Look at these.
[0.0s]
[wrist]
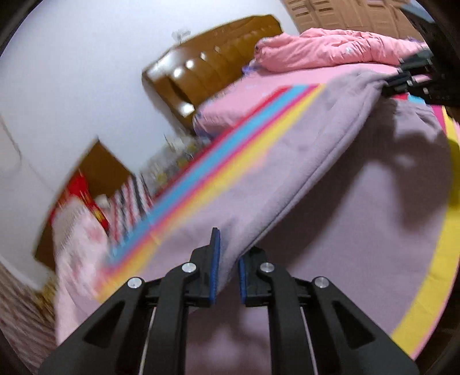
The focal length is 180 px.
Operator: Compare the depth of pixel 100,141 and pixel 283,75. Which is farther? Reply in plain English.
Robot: Of pixel 100,141 and pixel 283,75, the one farther from the camera is pixel 100,141.
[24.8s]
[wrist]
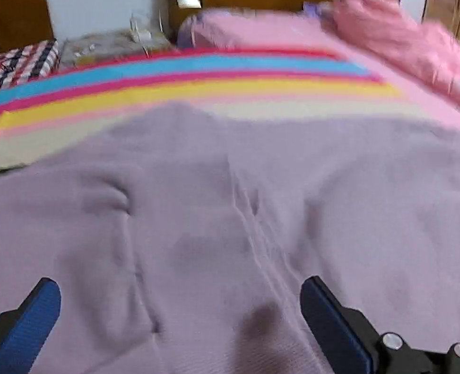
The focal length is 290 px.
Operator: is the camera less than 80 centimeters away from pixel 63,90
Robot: yes
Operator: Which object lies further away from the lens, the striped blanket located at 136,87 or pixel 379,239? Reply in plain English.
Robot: Between pixel 379,239 and the striped blanket located at 136,87, the one that lies farther from the camera is the striped blanket located at 136,87.
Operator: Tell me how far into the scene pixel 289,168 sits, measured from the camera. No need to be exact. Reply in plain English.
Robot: In this image, the depth of pixel 289,168 is roughly 26 centimeters.
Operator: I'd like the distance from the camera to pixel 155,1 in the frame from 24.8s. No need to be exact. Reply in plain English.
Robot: Pixel 155,1 in the frame from 24.8s sits 129 centimeters from the camera.
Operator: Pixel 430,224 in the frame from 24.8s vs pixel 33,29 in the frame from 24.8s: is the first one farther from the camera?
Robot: no
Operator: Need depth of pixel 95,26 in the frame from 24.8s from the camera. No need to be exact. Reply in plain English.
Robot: The image puts pixel 95,26 in the frame from 24.8s at a depth of 124 centimeters.
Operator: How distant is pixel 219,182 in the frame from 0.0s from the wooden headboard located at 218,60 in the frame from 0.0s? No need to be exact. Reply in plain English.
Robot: The segment joining the wooden headboard located at 218,60 in the frame from 0.0s and pixel 219,182 in the frame from 0.0s has a length of 146 centimeters.
